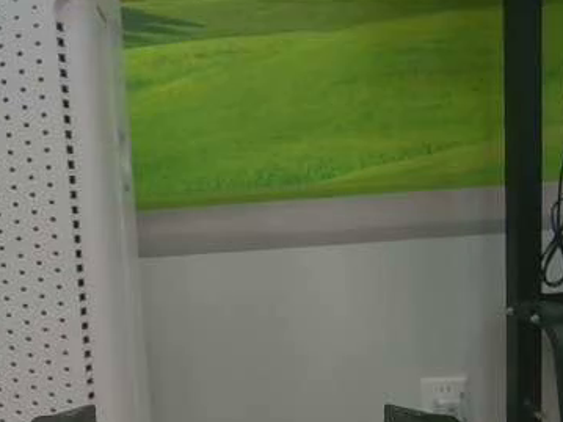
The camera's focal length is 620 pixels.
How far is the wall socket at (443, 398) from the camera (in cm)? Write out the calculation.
Real size ≈ 8.1 cm
Edges: (421, 398), (466, 398)
Size in pixels = 466 − 421 = 45 px
Depth = focal length × real size / size in pixels = 620 × 8.1 / 45 = 111.6 cm
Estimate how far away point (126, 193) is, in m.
0.756
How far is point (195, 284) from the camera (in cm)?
112.1
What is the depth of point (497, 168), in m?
1.078
